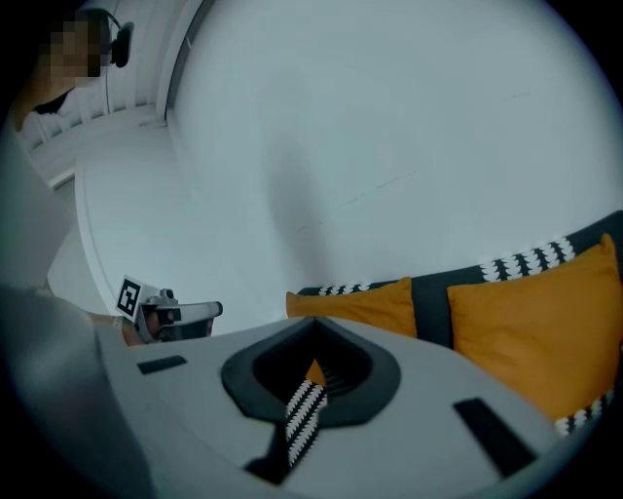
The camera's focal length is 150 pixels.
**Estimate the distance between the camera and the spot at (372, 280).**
19.7in

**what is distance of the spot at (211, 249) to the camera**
40.0in

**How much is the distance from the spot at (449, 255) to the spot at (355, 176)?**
13.4in

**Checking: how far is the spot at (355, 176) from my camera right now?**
15.0in

